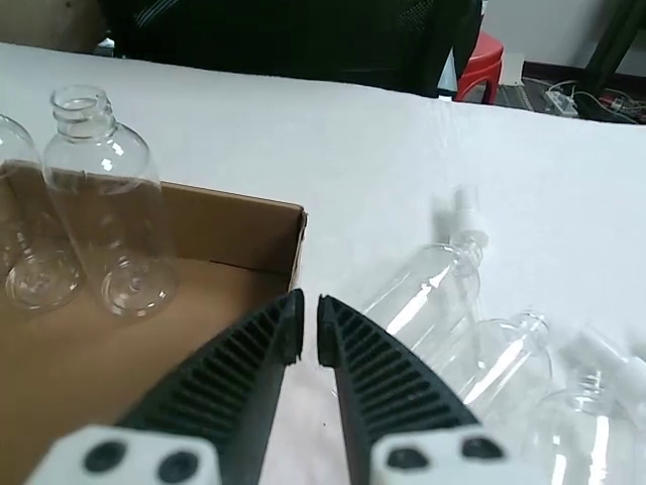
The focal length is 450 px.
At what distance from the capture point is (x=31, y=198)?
0.752 feet

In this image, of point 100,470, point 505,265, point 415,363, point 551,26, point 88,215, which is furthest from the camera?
point 551,26

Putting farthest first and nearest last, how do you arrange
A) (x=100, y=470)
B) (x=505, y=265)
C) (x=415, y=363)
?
(x=505, y=265) > (x=415, y=363) > (x=100, y=470)

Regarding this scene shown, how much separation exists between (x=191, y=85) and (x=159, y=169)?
12.2 centimetres

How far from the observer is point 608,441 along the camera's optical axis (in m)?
0.22

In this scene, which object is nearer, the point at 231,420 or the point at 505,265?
the point at 231,420

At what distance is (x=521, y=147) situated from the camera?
402 mm

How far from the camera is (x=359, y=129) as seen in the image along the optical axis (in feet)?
1.29

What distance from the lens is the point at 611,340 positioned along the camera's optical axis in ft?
0.88

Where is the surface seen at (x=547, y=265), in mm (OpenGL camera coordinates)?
(145, -15, -304)

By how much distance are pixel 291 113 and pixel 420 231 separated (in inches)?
6.60

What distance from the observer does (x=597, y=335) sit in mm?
267

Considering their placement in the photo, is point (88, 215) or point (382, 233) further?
point (382, 233)

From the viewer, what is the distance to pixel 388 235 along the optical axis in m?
0.31

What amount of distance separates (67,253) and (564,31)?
193.7 centimetres

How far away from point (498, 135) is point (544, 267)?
0.513ft

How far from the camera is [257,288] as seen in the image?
26.6 centimetres

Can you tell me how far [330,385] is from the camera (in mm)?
229

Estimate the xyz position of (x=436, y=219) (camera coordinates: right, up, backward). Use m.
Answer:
(0.076, 0.017, -0.323)

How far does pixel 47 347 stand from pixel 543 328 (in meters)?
0.27

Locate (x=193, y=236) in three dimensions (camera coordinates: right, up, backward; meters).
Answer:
(-0.077, 0.003, -0.258)

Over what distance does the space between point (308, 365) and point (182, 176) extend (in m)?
0.17
